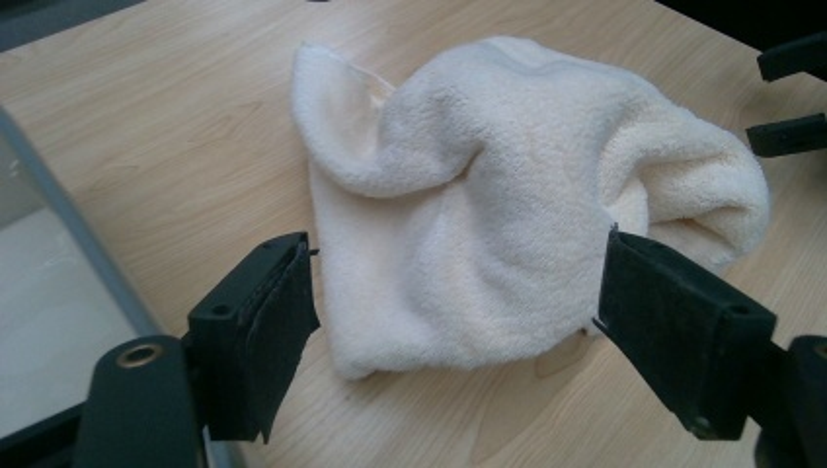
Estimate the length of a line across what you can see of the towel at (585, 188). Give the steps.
Real span ≈ 23.1 cm
Opposite edges: (315, 212), (760, 173)
Span in pixels = √((760 - 315)² + (212 - 173)²) = 447 px
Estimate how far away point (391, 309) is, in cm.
20.8
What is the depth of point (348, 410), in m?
0.215
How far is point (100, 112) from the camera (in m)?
0.319
